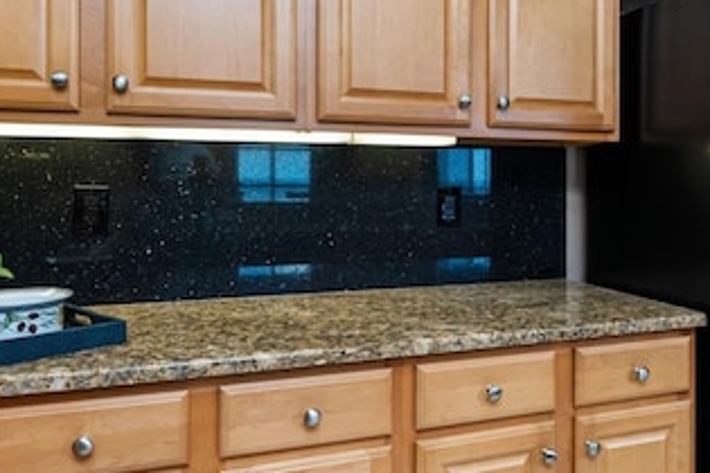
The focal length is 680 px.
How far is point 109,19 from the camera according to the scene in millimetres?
1568

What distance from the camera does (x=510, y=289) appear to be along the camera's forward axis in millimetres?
2089

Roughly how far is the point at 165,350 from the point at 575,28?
4.46 ft

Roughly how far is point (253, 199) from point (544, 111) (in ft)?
2.85

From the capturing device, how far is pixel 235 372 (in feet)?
4.53

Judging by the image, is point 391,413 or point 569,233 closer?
point 391,413

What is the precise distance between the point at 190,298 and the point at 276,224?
0.31m

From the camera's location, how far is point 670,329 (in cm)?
166

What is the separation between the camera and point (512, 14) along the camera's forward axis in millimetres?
1793

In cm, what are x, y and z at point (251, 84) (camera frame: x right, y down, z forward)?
(-24, -37, 165)

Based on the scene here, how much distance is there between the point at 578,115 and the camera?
6.12 feet

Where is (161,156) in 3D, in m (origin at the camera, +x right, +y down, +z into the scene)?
(-0.52, -0.23, 1.92)

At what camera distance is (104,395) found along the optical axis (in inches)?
52.7

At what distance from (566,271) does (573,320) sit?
664mm

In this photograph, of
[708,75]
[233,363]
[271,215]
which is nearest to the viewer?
[233,363]

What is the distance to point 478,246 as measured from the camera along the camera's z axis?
218 cm

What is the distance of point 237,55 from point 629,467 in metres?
1.39

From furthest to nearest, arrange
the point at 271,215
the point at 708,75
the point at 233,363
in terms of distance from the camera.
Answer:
the point at 271,215, the point at 708,75, the point at 233,363

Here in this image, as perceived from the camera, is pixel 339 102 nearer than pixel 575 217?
Yes

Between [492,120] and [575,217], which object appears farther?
[575,217]

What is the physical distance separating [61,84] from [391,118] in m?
0.76

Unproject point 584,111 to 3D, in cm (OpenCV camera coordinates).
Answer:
(67, -36, 187)

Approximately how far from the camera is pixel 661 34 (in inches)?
70.3
